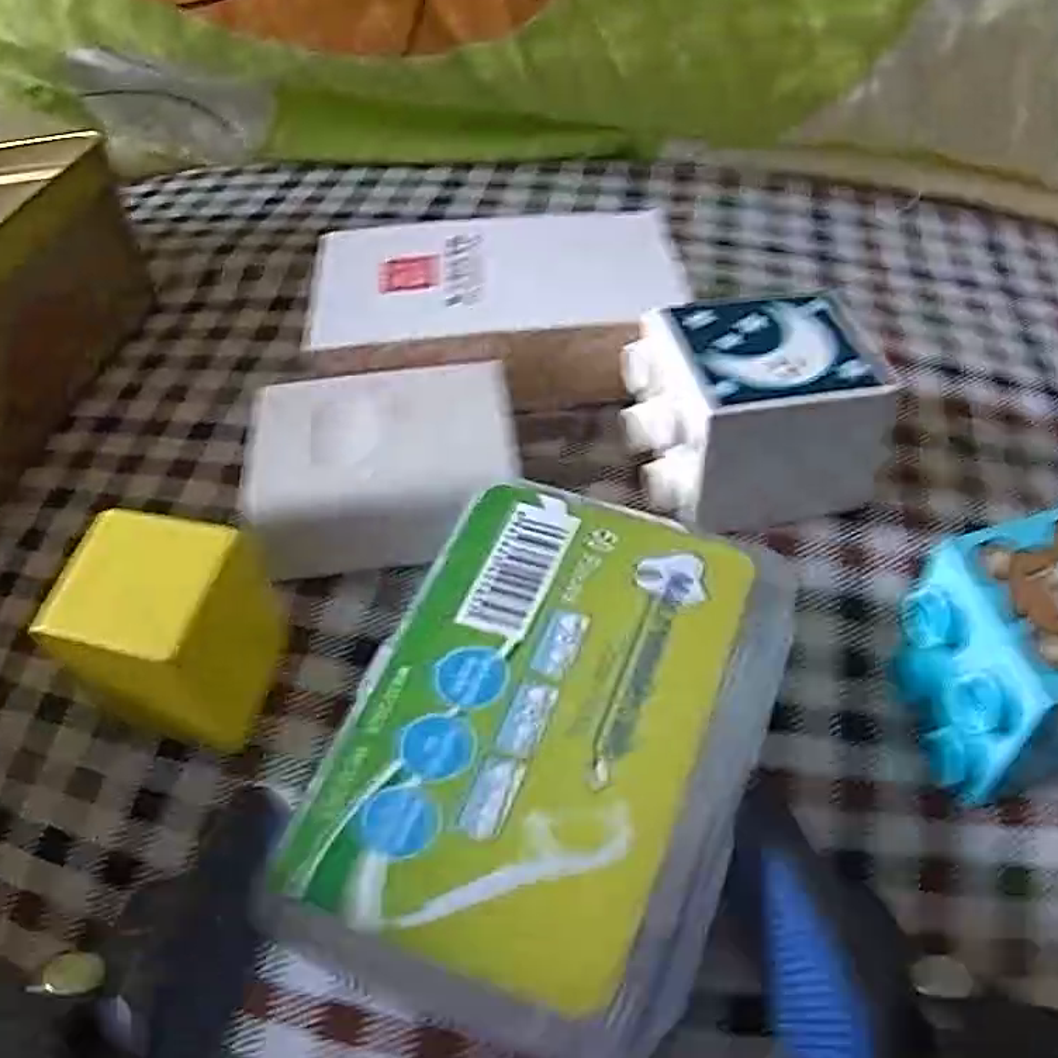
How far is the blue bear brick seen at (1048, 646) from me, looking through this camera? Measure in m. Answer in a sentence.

In camera coordinates, the blue bear brick seen at (1048, 646) has a depth of 0.101 m.

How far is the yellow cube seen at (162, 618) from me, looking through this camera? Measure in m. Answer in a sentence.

In camera coordinates, the yellow cube seen at (162, 618) has a depth of 0.116 m.

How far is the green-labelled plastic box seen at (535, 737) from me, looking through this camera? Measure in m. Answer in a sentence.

In camera coordinates, the green-labelled plastic box seen at (535, 737) has a depth of 0.110 m.

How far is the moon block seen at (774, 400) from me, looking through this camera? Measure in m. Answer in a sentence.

In camera coordinates, the moon block seen at (774, 400) has a depth of 0.134 m.

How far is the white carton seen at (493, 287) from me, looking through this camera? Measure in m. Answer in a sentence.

In camera coordinates, the white carton seen at (493, 287) has a depth of 0.165 m.

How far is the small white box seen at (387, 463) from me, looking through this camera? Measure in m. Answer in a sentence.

In camera coordinates, the small white box seen at (387, 463) has a depth of 0.144 m.

